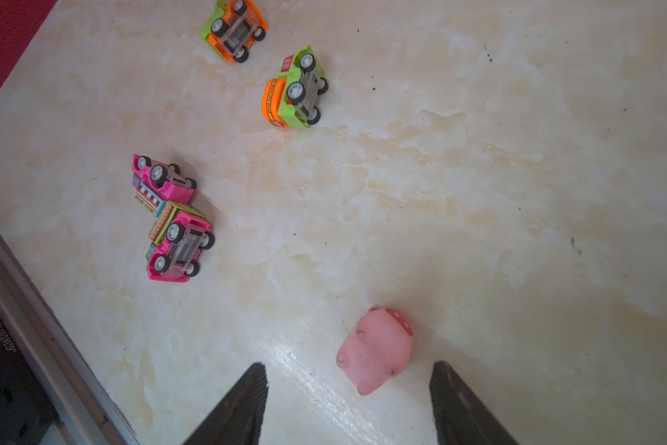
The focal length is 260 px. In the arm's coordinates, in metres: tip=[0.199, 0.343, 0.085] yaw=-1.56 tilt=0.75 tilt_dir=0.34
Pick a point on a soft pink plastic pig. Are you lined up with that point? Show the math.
Soft pink plastic pig: at (374, 352)
Spot straight below the gripper: (369, 350)
Offset right in the picture ≈ 0.003 m
Offset up in the picture ≈ -0.001 m
Picture right, in the arm's axes = (cos(yaw), sin(yaw)) = (cos(-1.56), sin(-1.56)) = (0.011, -1.000)
Picture up, in the arm's axes = (-sin(yaw), cos(yaw)) = (1.000, 0.011)
Move = offset right × picture right + offset up × picture up = 0.003 × (0.011, -1.000) + (-0.001) × (1.000, 0.011) = (-0.001, -0.003) m
Goal = tip + move = (0.199, 0.343) + (-0.001, -0.003) = (0.198, 0.340) m
Distance to move = √((-0.001)² + (-0.003)²) = 0.003 m
Lined up (within 0.02 m)? 0.003 < 0.02, so yes
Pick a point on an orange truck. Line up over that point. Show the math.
Orange truck: at (235, 26)
Spot straight below the gripper: (369, 350)
Offset right in the picture ≈ -0.106 m
Offset up in the picture ≈ 0.224 m
Picture right, in the arm's axes = (cos(yaw), sin(yaw)) = (cos(-1.56), sin(-1.56)) = (0.011, -1.000)
Picture up, in the arm's axes = (-sin(yaw), cos(yaw)) = (1.000, 0.011)
Move = offset right × picture right + offset up × picture up = -0.106 × (0.011, -1.000) + 0.224 × (1.000, 0.011) = (0.223, 0.108) m
Goal = tip + move = (0.199, 0.343) + (0.223, 0.108) = (0.422, 0.451) m
Distance to move = √(0.223² + 0.108²) = 0.248 m
Lined up to begin with (within 0.02 m)? 0.248 ≥ 0.02, so no
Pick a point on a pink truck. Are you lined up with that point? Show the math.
Pink truck: at (158, 184)
Spot straight below the gripper: (369, 350)
Offset right in the picture ≈ -0.158 m
Offset up in the picture ≈ 0.102 m
Picture right, in the arm's axes = (cos(yaw), sin(yaw)) = (cos(-1.56), sin(-1.56)) = (0.011, -1.000)
Picture up, in the arm's axes = (-sin(yaw), cos(yaw)) = (1.000, 0.011)
Move = offset right × picture right + offset up × picture up = -0.158 × (0.011, -1.000) + 0.102 × (1.000, 0.011) = (0.100, 0.159) m
Goal = tip + move = (0.199, 0.343) + (0.100, 0.159) = (0.299, 0.502) m
Distance to move = √(0.100² + 0.159²) = 0.188 m
Lined up (within 0.02 m)? 0.188 ≥ 0.02, so no
